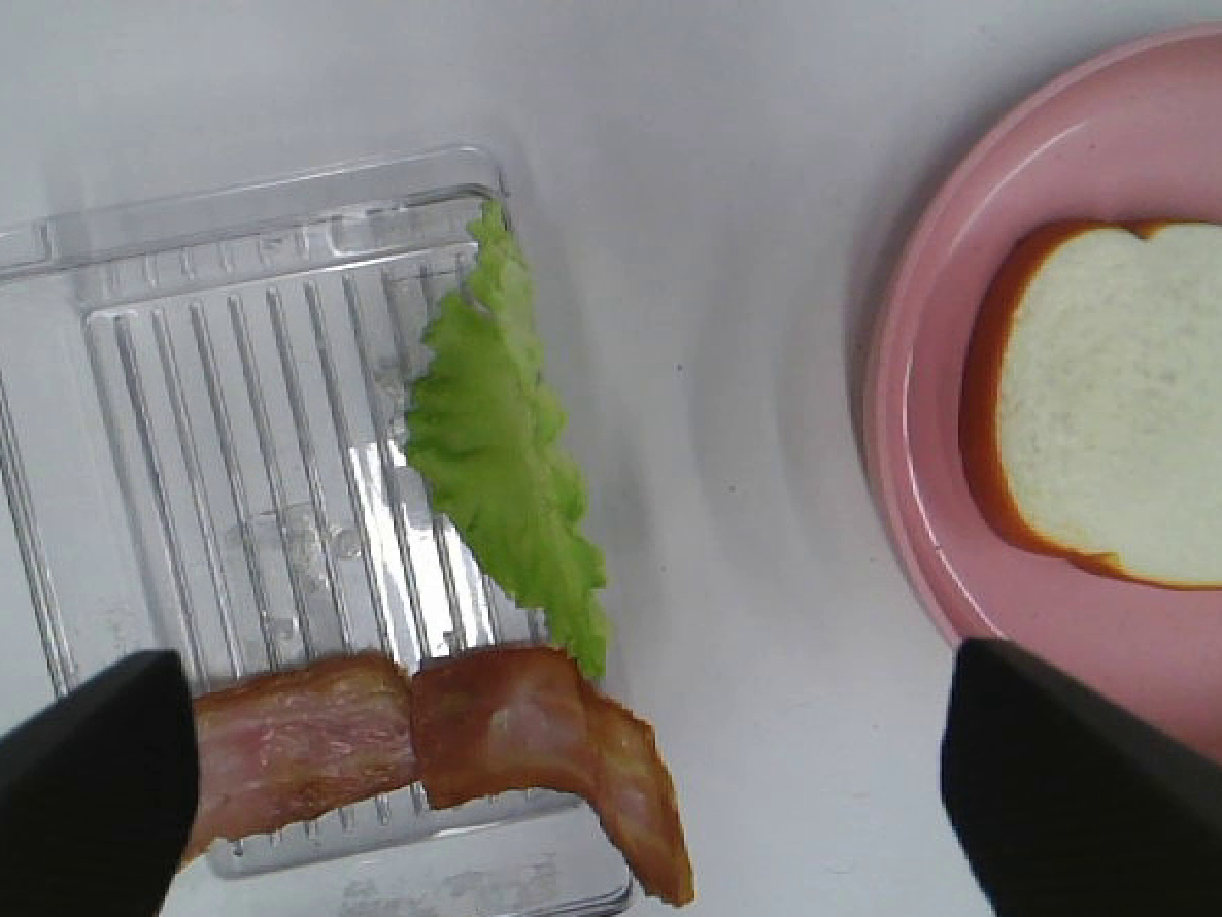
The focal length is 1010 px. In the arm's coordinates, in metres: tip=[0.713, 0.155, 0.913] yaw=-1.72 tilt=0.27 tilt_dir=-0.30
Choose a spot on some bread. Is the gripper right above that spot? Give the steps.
Bread: at (1097, 380)
Where the gripper would land: (533, 504)
Error right in the image ≈ 0.155 m
Error up in the image ≈ 0.036 m
Image right, in the arm's axes = (cos(yaw), sin(yaw)) = (cos(-1.72), sin(-1.72)) = (-0.149, -0.989)
Image up, in the arm's axes = (-sin(yaw), cos(yaw)) = (0.989, -0.149)
Move = error right × image right + error up × image up = 0.155 × (-0.149, -0.989) + 0.036 × (0.989, -0.149) = (0.013, -0.159) m
New position = tip + move = (0.713, 0.155) + (0.013, -0.159) = (0.726, -0.004) m
Distance to move = √(0.013² + (-0.159)²) = 0.160 m
Lined up (within 0.02 m)? 0.160 ≥ 0.02, so no
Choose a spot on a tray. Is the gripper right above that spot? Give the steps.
Tray: at (198, 359)
Where the gripper would land: (533, 504)
Error right in the image ≈ -0.097 m
Error up in the image ≈ 0.038 m
Image right, in the arm's axes = (cos(yaw), sin(yaw)) = (cos(-1.72), sin(-1.72)) = (-0.149, -0.989)
Image up, in the arm's axes = (-sin(yaw), cos(yaw)) = (0.989, -0.149)
Move = error right × image right + error up × image up = -0.097 × (-0.149, -0.989) + 0.038 × (0.989, -0.149) = (0.052, 0.090) m
New position = tip + move = (0.713, 0.155) + (0.052, 0.090) = (0.765, 0.245) m
Distance to move = √(0.052² + 0.090²) = 0.104 m
Lined up (within 0.02 m)? 0.104 ≥ 0.02, so no
